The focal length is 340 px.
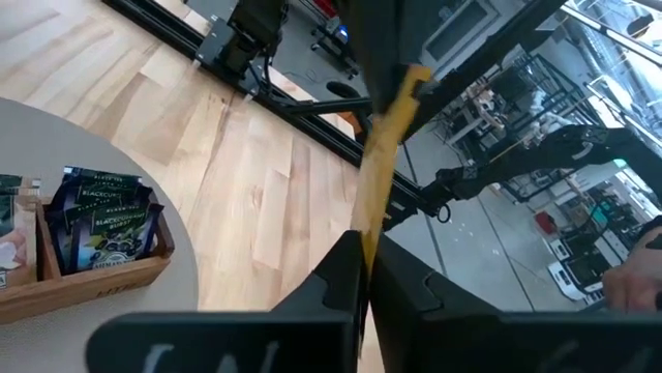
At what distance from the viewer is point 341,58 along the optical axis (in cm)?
394.8

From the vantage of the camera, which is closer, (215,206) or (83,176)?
(83,176)

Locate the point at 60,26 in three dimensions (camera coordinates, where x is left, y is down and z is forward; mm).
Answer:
(365, -218, 443)

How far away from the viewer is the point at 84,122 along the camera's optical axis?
38.4 cm

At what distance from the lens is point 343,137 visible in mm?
794

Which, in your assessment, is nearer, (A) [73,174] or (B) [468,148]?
(A) [73,174]

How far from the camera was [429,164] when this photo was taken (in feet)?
13.291

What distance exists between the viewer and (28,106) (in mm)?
350

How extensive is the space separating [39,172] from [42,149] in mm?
30

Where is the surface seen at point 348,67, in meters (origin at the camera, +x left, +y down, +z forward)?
(-0.172, -1.460, 4.019)

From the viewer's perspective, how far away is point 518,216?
5.203 metres

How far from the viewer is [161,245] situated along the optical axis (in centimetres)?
30.1

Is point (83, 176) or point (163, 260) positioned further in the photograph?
point (163, 260)

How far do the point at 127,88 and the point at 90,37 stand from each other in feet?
0.312

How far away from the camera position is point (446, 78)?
2.161 ft

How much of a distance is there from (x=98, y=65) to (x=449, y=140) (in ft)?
17.409

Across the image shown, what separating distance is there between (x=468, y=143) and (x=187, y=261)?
5456mm
